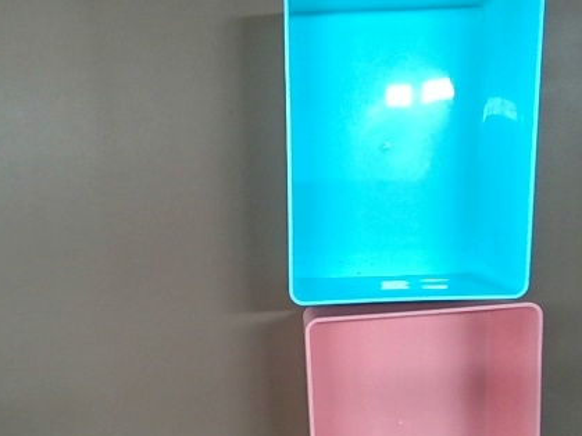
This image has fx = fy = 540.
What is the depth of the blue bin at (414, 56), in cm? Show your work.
True span ≈ 24.9 cm
Edges: (288, 132), (535, 128)
Apparent span = √((535 − 288)² + (132 − 128)²) = 247 px
Distance from the camera = focal length × true span / apparent span = 540 × 24.9 / 247 = 54.4 cm
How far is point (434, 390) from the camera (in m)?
0.650
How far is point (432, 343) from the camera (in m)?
0.641
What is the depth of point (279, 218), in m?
0.623
